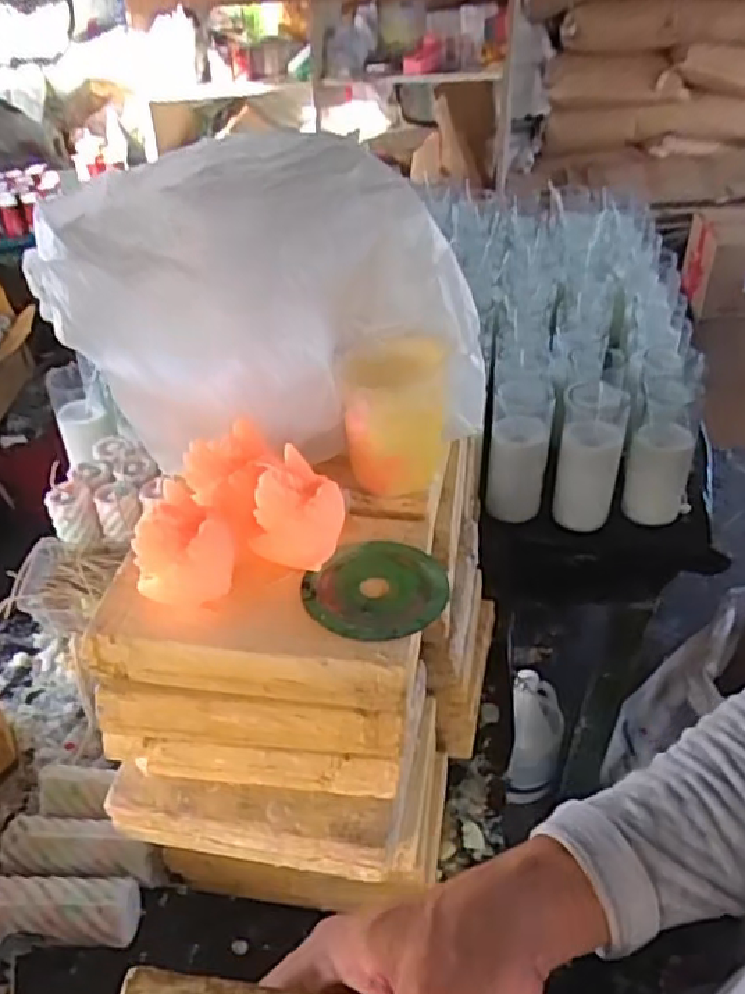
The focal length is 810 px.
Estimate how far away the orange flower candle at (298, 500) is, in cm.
53.8
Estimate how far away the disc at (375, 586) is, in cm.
53.3
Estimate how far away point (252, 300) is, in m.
0.508
